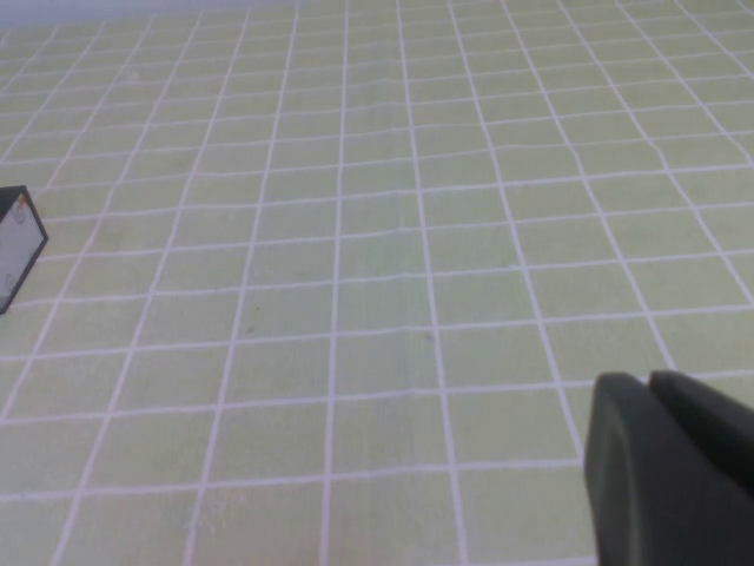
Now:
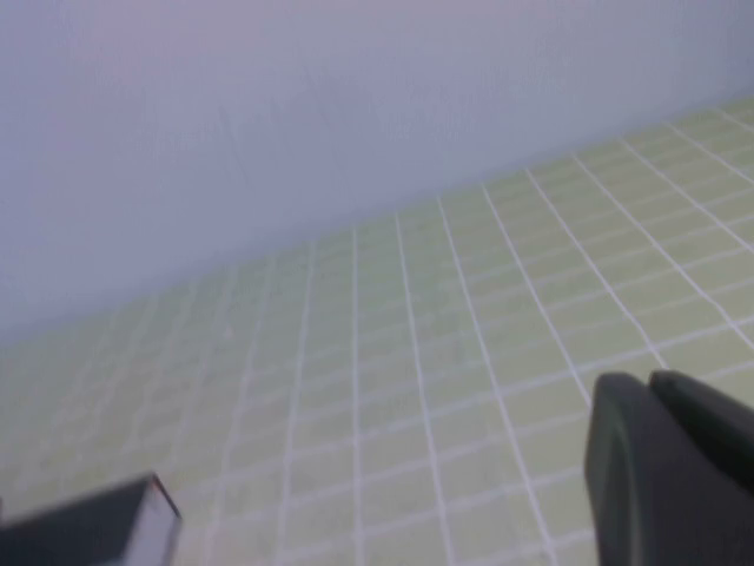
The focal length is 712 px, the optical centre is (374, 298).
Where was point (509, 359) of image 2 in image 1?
[434, 165]
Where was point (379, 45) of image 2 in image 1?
out of view
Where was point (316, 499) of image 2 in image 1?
[202, 252]
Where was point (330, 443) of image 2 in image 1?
[228, 205]
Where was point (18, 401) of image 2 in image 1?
out of view
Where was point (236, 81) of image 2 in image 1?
out of view
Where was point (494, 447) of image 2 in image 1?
[399, 240]
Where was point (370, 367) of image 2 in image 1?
[287, 143]
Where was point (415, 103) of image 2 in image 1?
out of view
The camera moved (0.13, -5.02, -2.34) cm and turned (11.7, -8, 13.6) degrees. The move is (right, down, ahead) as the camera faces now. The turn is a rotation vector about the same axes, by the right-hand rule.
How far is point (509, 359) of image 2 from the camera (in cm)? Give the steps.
In image 1: (434, 165)
Lens distortion: small
Without the rotation = (434, 165) rotated by (-11.7, 8, -13.6) degrees = (517, 288)
Shift in y = 288 - 359 = -71 px
Pixels from centre = 288 - 298 = -10 px
Depth = (focal length * move down - pixels from centre * move ahead) / shift = (712 * (-5.02) - (-10) * (-2.34)) / (-71) = (-3574.24 - 23.4) / (-71) = -3597.64 / (-71) = 50.7 cm
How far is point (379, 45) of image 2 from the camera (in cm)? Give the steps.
In image 1: out of view, so can't triangulate
Depth by eye ~ 72.3 cm
